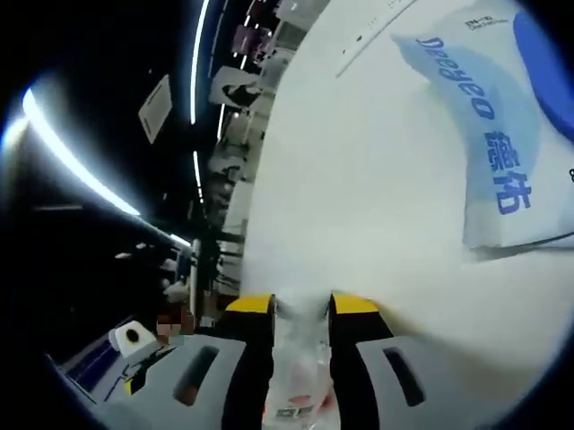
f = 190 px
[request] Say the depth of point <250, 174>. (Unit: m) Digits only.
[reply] 5.083
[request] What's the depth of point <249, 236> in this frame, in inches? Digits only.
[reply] 20.0
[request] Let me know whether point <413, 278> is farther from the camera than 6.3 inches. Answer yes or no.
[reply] No.
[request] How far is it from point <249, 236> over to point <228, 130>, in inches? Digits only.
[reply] 195.7
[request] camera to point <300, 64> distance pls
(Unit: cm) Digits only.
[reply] 43.1
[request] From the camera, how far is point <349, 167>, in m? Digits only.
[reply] 0.145
